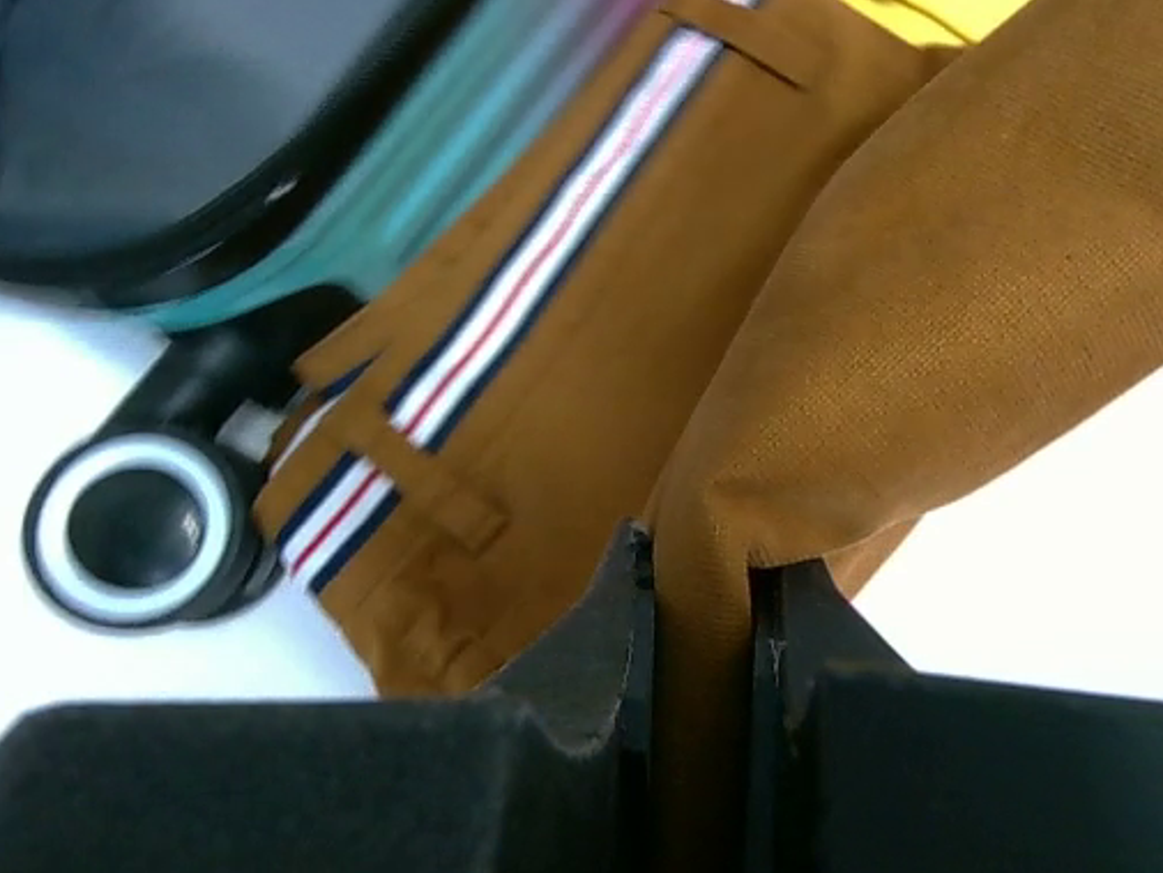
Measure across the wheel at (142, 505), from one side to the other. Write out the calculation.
Real size ≈ 5.0 cm
Opposite edges: (133, 432), (158, 624)
Size in the image = √((158 - 133)² + (624 - 432)²) = 194 px
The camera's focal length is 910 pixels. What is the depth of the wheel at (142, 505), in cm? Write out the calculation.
Distance from the camera = focal length · real size / size in the image = 910 · 5.0 / 194 = 23.5 cm
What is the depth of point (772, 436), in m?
0.111
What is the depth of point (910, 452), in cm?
11.6
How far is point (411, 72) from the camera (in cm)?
19.3
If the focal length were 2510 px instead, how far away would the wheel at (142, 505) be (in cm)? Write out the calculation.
Distance from the camera = focal length · real size / size in the image = 2510 · 5.0 / 194 = 64.7 cm
